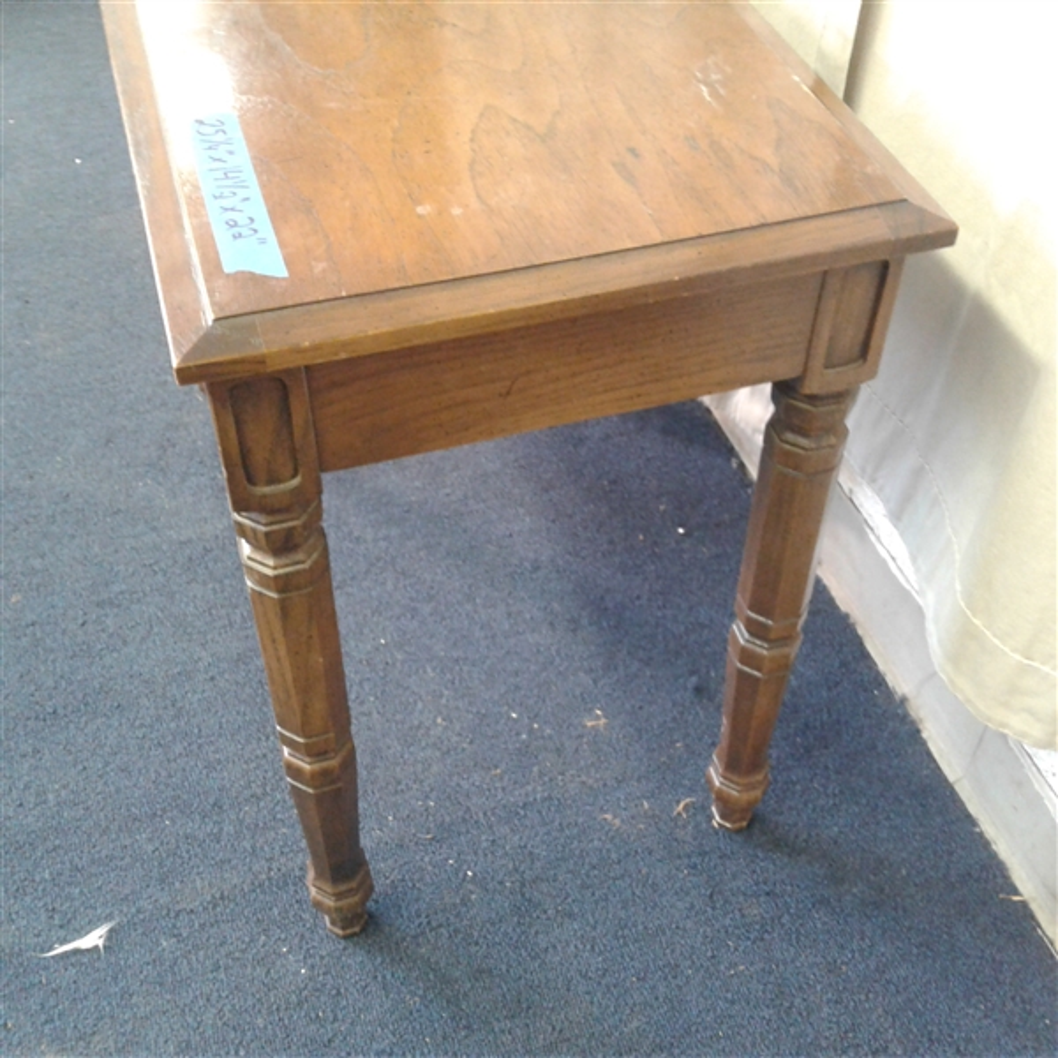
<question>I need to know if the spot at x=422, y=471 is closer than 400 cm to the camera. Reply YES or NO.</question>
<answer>YES</answer>
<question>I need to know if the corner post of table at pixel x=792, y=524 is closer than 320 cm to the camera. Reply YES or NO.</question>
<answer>YES</answer>
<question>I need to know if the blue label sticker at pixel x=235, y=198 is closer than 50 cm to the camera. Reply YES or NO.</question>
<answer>NO</answer>
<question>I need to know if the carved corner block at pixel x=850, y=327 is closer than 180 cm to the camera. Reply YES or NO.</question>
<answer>YES</answer>
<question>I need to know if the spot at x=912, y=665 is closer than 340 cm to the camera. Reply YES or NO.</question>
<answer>YES</answer>
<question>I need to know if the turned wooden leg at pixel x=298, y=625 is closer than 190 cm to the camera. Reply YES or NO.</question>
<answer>YES</answer>
